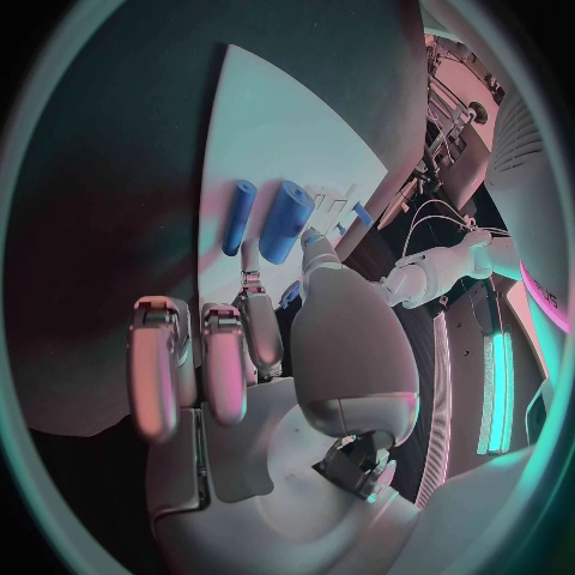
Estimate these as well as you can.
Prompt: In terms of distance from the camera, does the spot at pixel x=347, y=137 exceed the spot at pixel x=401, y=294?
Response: no

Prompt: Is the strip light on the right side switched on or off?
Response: It is switched on.

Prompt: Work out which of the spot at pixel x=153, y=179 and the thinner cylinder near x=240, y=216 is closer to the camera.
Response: The spot at pixel x=153, y=179 is in front.

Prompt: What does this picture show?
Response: A robot hand with jointed fingers reaches towards a pale board with several objects on it, including two cylinders, with another robot arm and some equipment to the right.

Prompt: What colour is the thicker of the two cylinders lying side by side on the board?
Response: It is blue.

